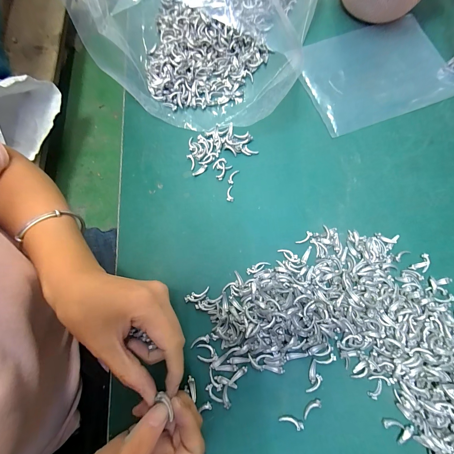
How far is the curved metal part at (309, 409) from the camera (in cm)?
23.4
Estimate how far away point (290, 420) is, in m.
0.228
